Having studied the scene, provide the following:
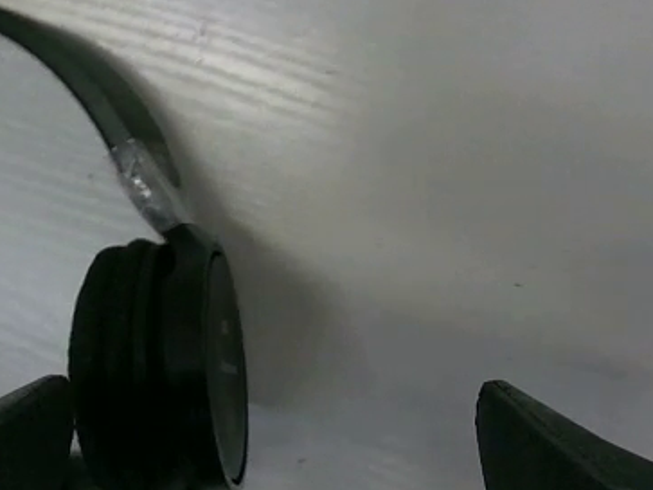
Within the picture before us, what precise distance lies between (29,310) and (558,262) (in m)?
0.161

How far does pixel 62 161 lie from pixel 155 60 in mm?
41

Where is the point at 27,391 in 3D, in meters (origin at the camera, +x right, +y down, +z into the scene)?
(-0.056, 0.028, 0.128)

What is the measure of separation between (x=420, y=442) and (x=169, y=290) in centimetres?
9.8

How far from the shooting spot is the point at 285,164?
205 mm

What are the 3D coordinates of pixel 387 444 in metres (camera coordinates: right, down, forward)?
(0.019, 0.062, 0.217)

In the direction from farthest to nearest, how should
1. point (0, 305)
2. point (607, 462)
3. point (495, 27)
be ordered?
1. point (0, 305)
2. point (495, 27)
3. point (607, 462)

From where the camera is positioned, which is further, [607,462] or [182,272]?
[182,272]

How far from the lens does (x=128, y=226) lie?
211mm

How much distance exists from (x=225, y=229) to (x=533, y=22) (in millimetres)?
102

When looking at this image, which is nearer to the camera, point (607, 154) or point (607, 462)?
point (607, 462)

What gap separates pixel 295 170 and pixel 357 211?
0.83 inches

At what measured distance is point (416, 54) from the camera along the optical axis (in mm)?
198

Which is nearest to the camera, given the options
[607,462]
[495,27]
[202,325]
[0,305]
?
[607,462]

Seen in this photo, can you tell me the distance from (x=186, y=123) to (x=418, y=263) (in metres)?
0.078

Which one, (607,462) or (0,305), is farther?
(0,305)

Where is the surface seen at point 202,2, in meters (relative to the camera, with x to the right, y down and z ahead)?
(-0.035, -0.067, 0.200)

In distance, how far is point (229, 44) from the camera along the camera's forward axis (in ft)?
0.659

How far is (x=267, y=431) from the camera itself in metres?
0.218

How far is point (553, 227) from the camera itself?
0.203m

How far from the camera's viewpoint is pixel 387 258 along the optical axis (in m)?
0.208

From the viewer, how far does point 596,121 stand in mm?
198

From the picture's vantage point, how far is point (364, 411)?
0.215 m
